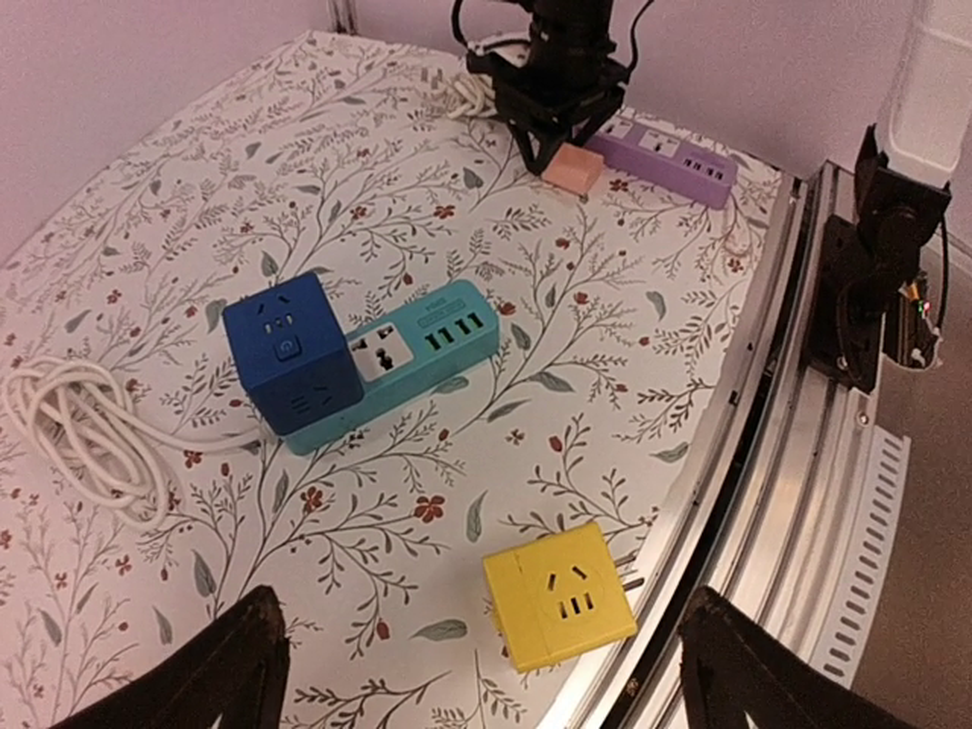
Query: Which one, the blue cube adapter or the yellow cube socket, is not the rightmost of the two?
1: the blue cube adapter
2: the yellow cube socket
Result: 1
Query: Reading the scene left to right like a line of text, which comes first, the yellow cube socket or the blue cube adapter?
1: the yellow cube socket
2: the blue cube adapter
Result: 2
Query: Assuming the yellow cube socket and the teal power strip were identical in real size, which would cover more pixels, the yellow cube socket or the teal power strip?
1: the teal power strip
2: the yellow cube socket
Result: 2
